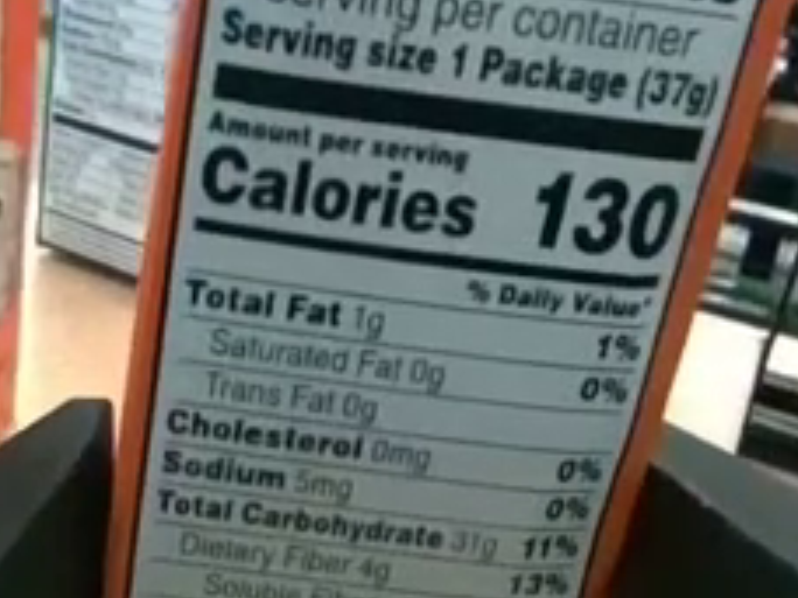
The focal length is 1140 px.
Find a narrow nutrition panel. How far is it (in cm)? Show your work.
Pixel: (442, 375)
Opposite edges: (155, 200), (690, 313)
Span in the image = √((690 - 155)² + (313 - 200)²) = 547 px
True span ≈ 4.0 cm
Distance = focal length · true span / span in the image = 1140 · 4.0 / 547 = 8.3 cm
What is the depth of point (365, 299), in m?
0.081
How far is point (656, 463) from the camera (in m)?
0.090
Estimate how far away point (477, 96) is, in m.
0.075
